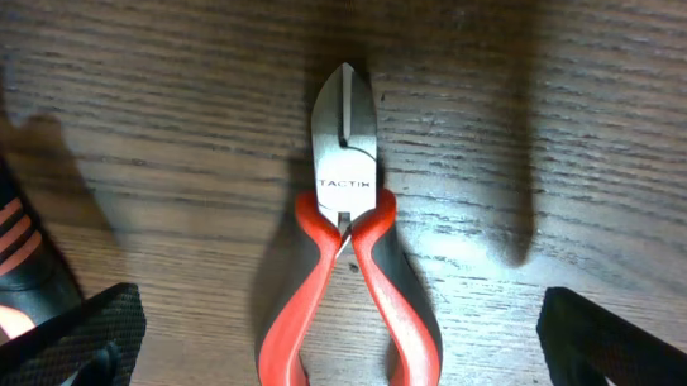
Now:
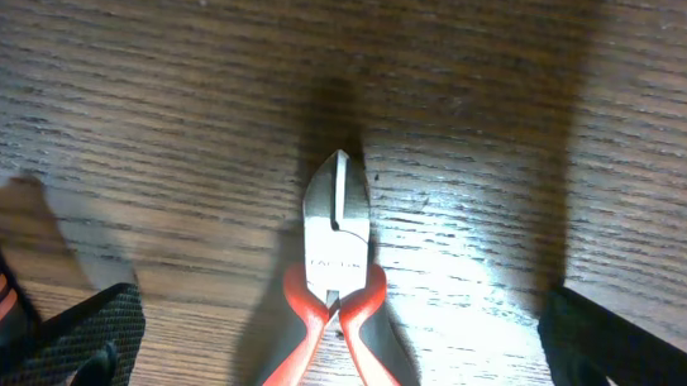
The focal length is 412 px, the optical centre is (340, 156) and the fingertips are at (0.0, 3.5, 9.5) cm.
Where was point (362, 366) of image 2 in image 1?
[378, 292]
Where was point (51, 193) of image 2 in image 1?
[67, 130]
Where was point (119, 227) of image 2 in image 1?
[134, 162]
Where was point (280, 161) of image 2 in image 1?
[287, 85]
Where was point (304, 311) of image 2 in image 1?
[316, 233]
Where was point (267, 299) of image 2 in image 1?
[280, 233]
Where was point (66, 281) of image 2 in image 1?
[86, 222]
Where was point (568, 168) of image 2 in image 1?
[575, 80]
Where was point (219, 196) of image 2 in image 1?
[229, 126]
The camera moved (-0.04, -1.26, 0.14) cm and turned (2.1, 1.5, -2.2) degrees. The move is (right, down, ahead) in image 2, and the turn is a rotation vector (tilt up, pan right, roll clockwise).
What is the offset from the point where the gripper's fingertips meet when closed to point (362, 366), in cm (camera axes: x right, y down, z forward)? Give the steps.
In image 1: (378, 292)
Lens distortion: small
Corrected for the turn = (378, 292) rotated by (-2.1, -1.5, 2.2) degrees = (362, 310)
Parallax in y = 310 − 366 = -56 px
Pixels from centre = 310 − 156 = 154 px
Depth = (focal length × move down − pixels from centre × move ahead) / parallax = (412 × (-1.26) − 154 × 0.14) / (-56) = (-519.12 − 21.56) / (-56) = -540.68 / (-56) = 9.7 cm
Right of the camera = (x − centre x) × depth / focal length = (362 − 340) × 9.7 / 412 = 0.5 cm
Down from the camera = (y − centre y) × depth / focal length = (366 − 156) × 9.7 / 412 = 4.9 cm
From the fingertips = (right, down, depth) − fingertips = (0.5, 4.9, 9.7) − (0.0, 3.5, 9.5) = (0.5, 1.4, 0.2) cm
Between the fingers? maybe
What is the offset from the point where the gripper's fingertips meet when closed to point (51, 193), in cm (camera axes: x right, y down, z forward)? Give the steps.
In image 1: (67, 130)
Lens distortion: small
Corrected for the turn = (67, 130) rotated by (-2.1, -1.5, 2.2) degrees = (53, 134)
Parallax in y = 134 − 193 = -59 px
Pixels from centre = 134 − 156 = -22 px
Depth = (focal length × move down − pixels from centre × move ahead) / parallax = (412 × (-1.26) − (-22) × 0.14) / (-59) = (-519.12 − (-3.08)) / (-59) = -516.04 / (-59) = 8.7 cm
Right of the camera = (x − centre x) × depth / focal length = (51 − 340) × 8.7 / 412 = -6.1 cm
Down from the camera = (y − centre y) × depth / focal length = (193 − 156) × 8.7 / 412 = 0.8 cm
From the fingertips = (right, down, depth) − fingertips = (-6.1, 0.8, 8.7) − (0.0, 3.5, 9.5) = (-6.1, -2.7, -0.8) cm
Between the fingers? no
